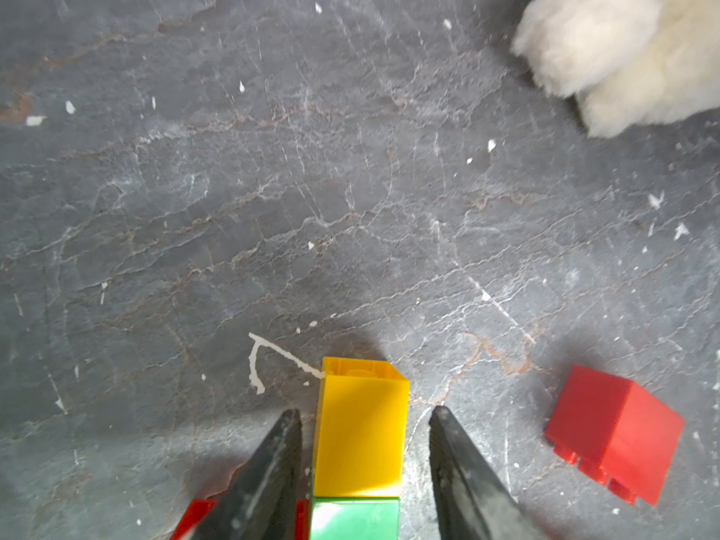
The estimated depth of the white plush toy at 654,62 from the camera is 14.3 centimetres.
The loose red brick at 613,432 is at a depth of 13.0 centimetres.
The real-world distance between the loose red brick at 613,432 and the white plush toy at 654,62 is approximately 16.6 centimetres.
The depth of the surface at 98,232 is 13.2 centimetres.
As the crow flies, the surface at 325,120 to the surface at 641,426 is 19.5 centimetres.
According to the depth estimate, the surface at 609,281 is 17.3 centimetres from the camera.
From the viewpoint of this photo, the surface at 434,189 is 15.8 centimetres away.
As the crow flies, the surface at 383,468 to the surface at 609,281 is 15.9 centimetres.
